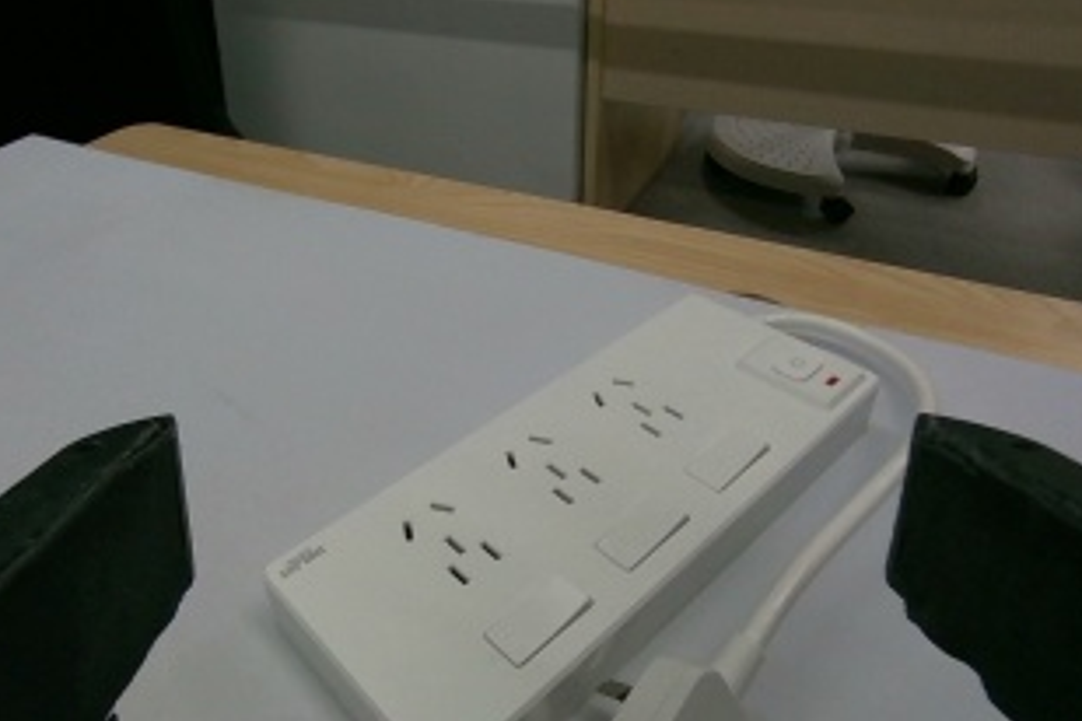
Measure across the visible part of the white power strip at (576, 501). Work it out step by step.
Real size ≈ 8.7 cm
Endpoints: (505, 414), (669, 615)
Size in pixels = √((669 - 505)² + (615 - 414)²) = 259 px
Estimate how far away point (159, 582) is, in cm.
8.3
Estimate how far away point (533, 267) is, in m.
0.396
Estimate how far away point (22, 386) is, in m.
0.341
